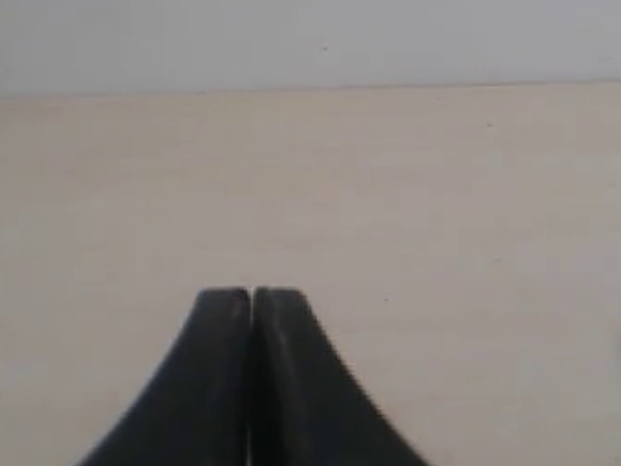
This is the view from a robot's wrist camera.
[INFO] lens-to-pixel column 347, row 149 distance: 60.8 centimeters
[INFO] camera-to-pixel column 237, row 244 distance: 51.8 centimeters
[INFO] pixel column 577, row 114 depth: 63.6 centimeters
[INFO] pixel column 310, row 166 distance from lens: 59.1 centimeters
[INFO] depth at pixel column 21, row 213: 55.5 centimeters
